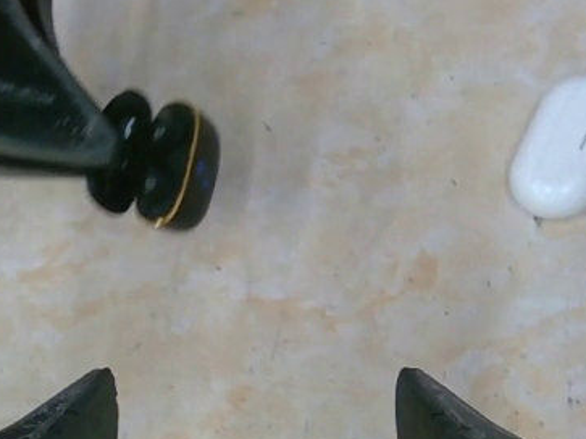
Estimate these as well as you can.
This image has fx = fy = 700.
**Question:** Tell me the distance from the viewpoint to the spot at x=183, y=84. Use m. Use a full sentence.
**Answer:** In this image, the depth of the spot at x=183, y=84 is roughly 0.437 m.

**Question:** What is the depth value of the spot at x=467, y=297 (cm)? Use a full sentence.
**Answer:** In camera coordinates, the spot at x=467, y=297 has a depth of 32.6 cm.

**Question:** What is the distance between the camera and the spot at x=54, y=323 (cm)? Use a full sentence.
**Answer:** The estimated depth of the spot at x=54, y=323 from the camera is 41.6 cm.

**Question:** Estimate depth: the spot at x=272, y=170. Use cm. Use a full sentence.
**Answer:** The depth of the spot at x=272, y=170 is 39.1 cm.

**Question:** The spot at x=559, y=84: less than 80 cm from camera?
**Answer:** yes

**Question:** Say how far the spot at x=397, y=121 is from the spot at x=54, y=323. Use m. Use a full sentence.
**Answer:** The straight-line distance between the spot at x=397, y=121 and the spot at x=54, y=323 is 0.234 m.

